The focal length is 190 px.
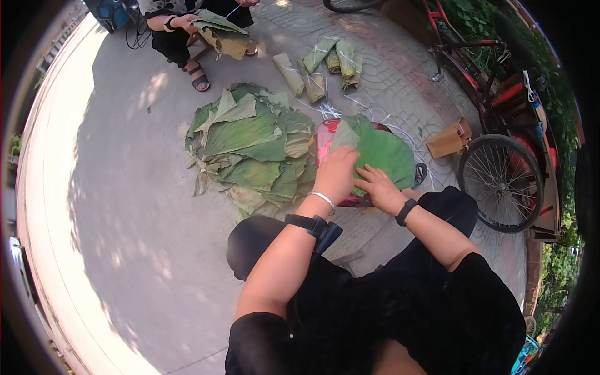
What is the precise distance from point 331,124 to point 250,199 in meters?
0.435

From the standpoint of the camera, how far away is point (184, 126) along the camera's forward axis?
85.3 centimetres

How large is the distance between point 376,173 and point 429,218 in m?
0.191

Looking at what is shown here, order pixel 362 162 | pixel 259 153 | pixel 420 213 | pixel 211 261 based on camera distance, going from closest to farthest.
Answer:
pixel 420 213, pixel 362 162, pixel 259 153, pixel 211 261

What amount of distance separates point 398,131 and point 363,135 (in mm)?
482

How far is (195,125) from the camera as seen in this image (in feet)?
2.559

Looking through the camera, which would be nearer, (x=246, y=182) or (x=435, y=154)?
(x=246, y=182)

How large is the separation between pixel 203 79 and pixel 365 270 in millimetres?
1326

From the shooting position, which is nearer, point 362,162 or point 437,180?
point 362,162

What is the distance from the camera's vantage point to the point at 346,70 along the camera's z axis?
2.522 ft

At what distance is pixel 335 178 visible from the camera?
367 millimetres

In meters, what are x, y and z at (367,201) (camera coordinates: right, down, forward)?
(0.202, 0.026, 0.525)

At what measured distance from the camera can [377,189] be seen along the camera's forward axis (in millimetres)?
446

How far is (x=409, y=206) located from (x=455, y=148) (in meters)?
0.664

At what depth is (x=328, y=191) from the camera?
0.367 metres

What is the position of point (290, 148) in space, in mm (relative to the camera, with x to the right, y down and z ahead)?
(-24, -167, 717)

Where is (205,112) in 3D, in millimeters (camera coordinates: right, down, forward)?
(-447, -392, 806)

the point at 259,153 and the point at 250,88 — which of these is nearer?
the point at 259,153

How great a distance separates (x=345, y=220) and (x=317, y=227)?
543 millimetres

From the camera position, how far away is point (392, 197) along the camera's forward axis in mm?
423

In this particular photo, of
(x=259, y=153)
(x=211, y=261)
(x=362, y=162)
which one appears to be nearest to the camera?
(x=362, y=162)

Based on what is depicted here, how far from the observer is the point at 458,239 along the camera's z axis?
299 mm

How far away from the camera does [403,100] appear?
0.873 meters
